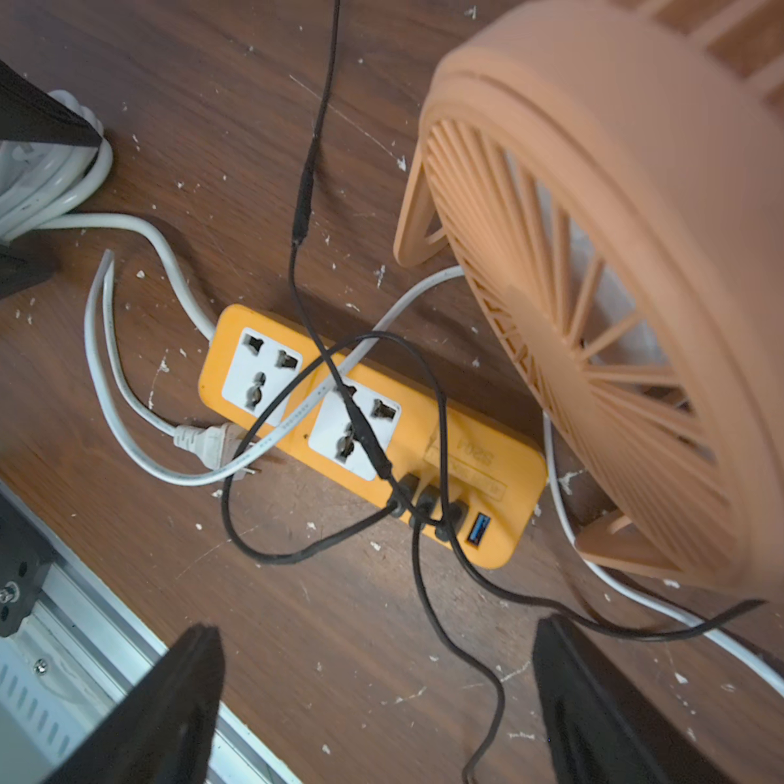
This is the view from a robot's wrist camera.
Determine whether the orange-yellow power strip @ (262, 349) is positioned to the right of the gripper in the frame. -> no
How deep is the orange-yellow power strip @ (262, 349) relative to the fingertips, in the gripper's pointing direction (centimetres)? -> around 12.1 cm
